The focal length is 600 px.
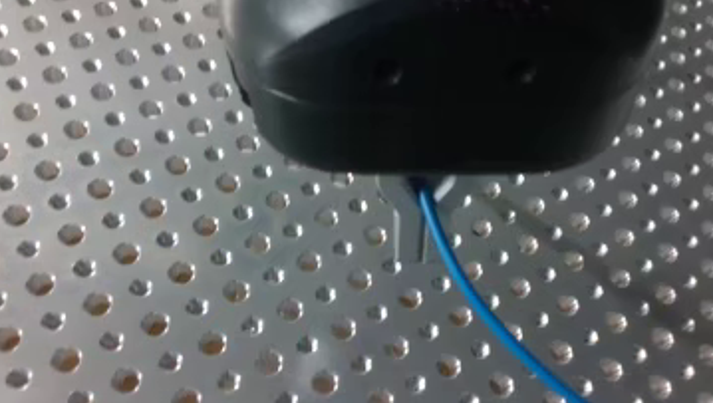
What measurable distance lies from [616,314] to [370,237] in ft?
0.34

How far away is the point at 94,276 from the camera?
0.21m

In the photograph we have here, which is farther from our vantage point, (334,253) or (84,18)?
(84,18)

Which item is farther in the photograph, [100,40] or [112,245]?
[100,40]

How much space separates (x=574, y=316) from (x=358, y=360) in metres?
0.09

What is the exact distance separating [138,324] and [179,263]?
0.083 feet

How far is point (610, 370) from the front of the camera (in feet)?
0.73

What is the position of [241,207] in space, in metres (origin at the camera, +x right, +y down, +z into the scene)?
(-0.044, 0.002, 0.232)

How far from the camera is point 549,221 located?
25.1 cm

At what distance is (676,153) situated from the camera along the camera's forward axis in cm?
28.1

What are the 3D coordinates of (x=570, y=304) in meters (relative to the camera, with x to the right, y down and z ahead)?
(0.084, 0.041, 0.234)

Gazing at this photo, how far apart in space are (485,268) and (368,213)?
51 mm

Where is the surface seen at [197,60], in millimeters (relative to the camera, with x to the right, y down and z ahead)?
(-67, -60, 261)

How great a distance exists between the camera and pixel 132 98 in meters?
0.25

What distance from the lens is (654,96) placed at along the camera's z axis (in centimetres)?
29.6

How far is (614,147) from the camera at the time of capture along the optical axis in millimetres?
276

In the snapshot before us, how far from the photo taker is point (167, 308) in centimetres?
20.8

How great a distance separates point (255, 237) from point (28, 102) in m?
0.10

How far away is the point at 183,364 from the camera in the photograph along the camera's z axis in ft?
0.66

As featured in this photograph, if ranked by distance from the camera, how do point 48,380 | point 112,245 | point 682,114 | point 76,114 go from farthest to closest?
point 682,114 → point 76,114 → point 112,245 → point 48,380

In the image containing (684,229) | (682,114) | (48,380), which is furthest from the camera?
(682,114)

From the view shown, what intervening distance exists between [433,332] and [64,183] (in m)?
0.15

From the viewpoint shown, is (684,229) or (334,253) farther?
(684,229)
